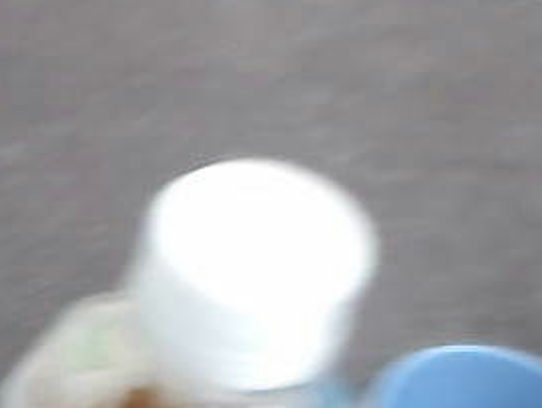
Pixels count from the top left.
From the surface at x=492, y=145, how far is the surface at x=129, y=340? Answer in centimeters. roughly 48.6 centimeters
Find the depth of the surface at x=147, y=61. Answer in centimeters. I'd estimate 56.9 centimeters.
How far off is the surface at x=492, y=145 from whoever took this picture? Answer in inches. I'd say 23.1 inches.
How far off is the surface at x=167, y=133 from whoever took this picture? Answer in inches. About 20.3 inches from the camera.
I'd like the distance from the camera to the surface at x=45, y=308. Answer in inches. I'd say 15.4 inches.
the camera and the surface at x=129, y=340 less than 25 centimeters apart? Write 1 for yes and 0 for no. 1
